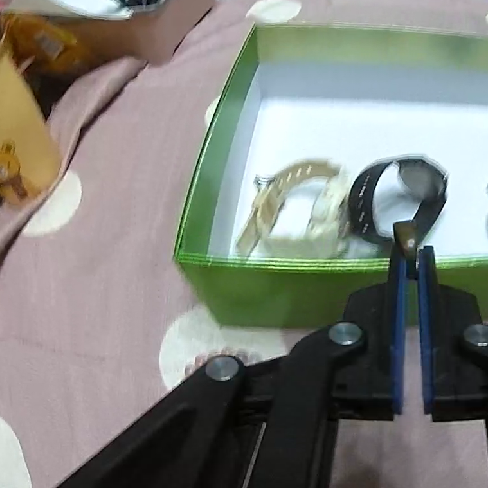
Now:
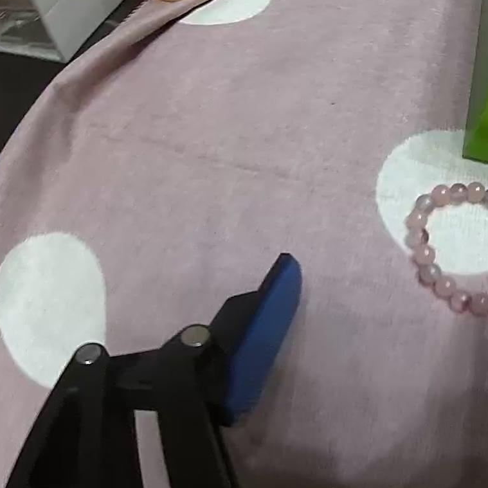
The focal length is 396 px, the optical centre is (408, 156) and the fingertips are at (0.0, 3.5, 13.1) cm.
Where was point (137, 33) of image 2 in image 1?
out of view
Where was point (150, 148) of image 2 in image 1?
[22, 344]
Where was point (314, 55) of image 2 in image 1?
[111, 251]
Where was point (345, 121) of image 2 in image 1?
[135, 310]
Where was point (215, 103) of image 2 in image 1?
[53, 304]
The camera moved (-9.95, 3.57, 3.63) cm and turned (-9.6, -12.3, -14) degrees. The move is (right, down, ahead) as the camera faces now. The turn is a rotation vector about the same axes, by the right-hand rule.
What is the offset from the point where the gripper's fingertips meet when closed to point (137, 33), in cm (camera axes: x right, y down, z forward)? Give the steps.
Same point in image 1: out of view, so can't triangulate
Estimated depth ≈ 17.5 cm
Right of the camera ≈ -15.1 cm
Down from the camera ≈ -6.8 cm
Offset = (right, down, depth) − fingertips = (-15.1, -6.8, 17.5) − (0.0, 3.5, 13.1) = (-15.1, -10.3, 4.4) cm
Between the fingers? no
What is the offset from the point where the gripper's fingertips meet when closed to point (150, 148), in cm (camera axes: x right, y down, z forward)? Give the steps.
Same point in image 1: (22, 344)
Lens distortion: too large to triangulate
Estimated depth ≈ 15.2 cm
Right of the camera ≈ -11.7 cm
Down from the camera ≈ -0.3 cm
Offset = (right, down, depth) − fingertips = (-11.7, -0.3, 15.2) − (0.0, 3.5, 13.1) = (-11.7, -3.8, 2.1) cm
Between the fingers? no
